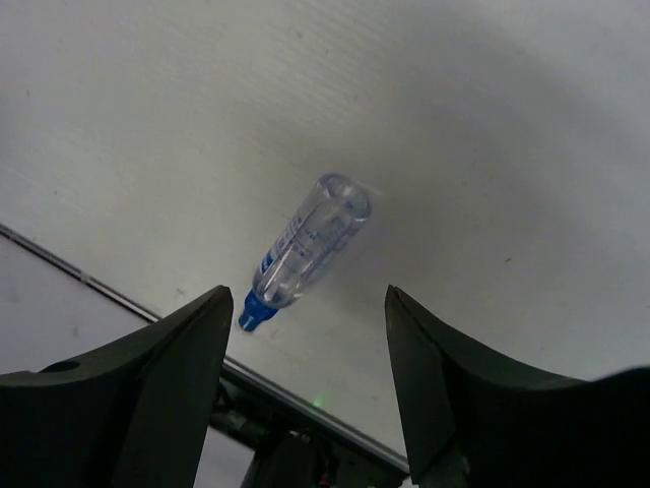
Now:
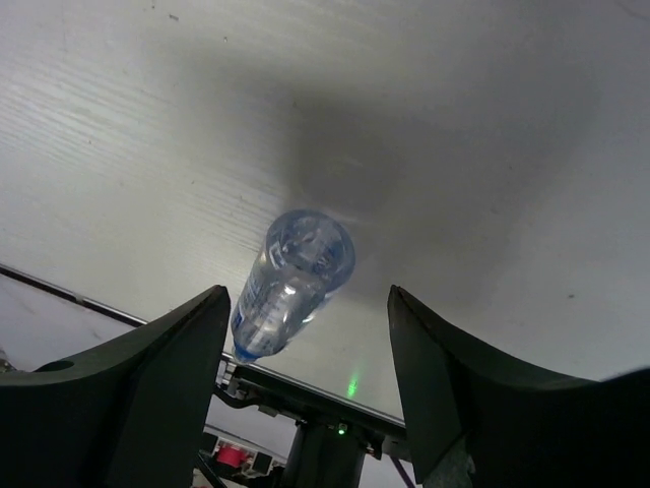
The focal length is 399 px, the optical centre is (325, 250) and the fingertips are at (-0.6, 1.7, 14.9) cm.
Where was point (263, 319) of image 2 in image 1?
[284, 270]
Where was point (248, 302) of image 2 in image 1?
[285, 241]
